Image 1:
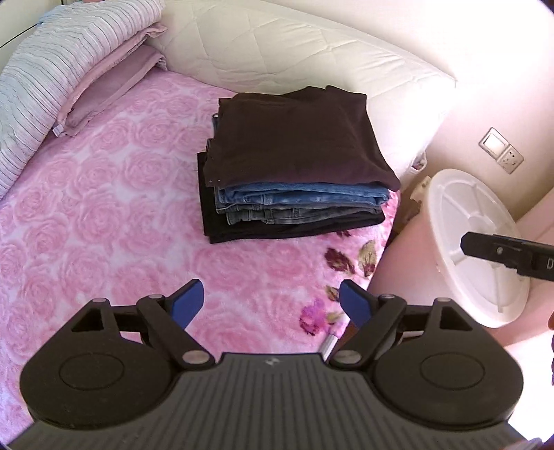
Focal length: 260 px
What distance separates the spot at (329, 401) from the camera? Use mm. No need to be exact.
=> 49
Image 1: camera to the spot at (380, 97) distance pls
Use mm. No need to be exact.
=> 564
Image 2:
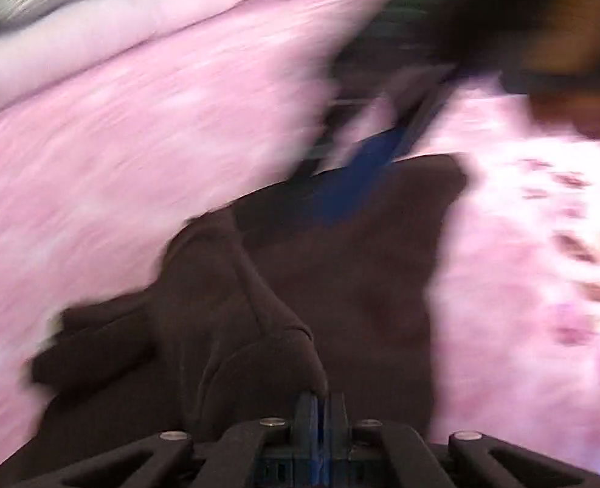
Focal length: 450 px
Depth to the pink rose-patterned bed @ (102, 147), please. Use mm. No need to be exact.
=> 481
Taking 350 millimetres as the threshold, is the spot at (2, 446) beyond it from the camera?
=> No
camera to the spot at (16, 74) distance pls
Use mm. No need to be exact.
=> 549
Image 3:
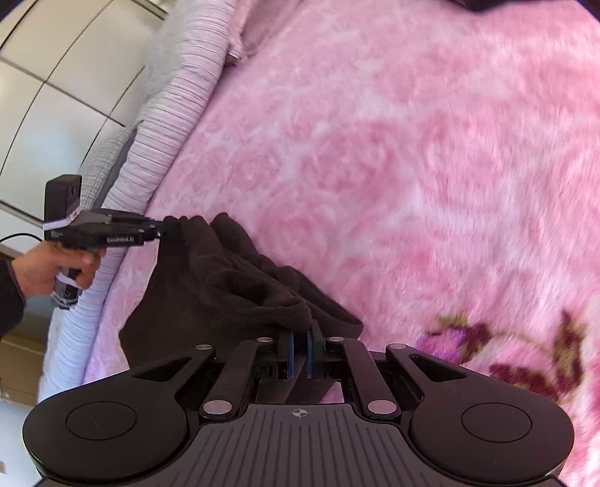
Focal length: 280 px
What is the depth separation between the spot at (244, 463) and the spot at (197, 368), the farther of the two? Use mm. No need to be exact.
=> 33
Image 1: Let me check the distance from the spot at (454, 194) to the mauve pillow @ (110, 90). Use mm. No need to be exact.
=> 1061
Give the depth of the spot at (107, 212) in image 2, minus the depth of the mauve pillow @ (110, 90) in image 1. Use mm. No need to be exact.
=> -183
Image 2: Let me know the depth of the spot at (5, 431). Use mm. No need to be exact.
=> 238
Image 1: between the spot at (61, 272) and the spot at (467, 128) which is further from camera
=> spot at (467, 128)
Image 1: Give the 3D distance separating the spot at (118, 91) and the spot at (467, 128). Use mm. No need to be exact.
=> 1085
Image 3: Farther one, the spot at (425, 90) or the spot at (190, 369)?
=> spot at (425, 90)
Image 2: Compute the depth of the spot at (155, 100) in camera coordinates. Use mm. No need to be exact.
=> 562
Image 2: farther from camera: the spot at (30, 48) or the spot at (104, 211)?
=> spot at (30, 48)
